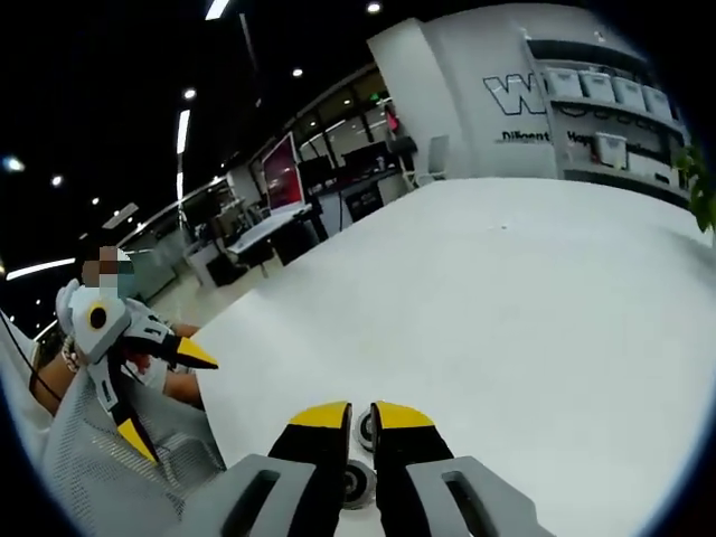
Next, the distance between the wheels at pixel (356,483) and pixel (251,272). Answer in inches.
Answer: 145.4 inches.
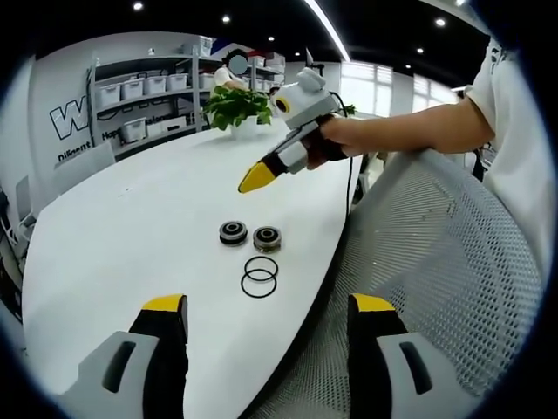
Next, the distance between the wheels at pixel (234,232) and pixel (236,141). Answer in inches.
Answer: 29.1 inches.
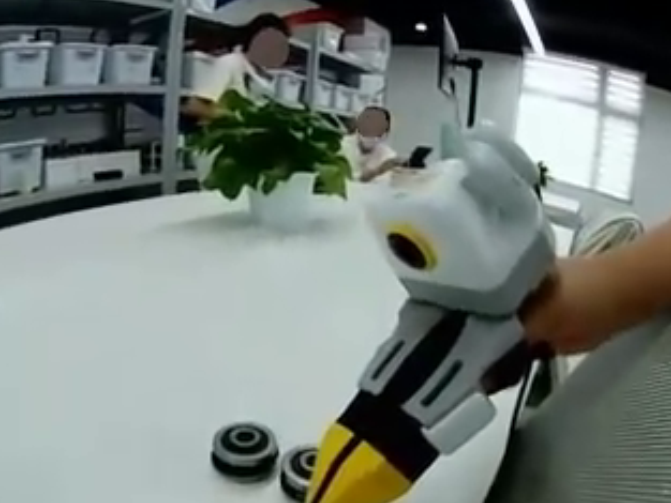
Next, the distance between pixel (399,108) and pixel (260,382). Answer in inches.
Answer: 240.4 inches.
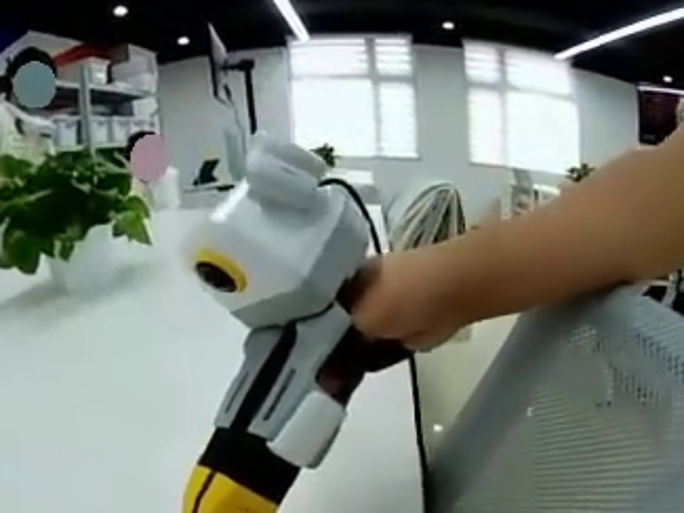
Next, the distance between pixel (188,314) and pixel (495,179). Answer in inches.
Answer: 234.9 inches.
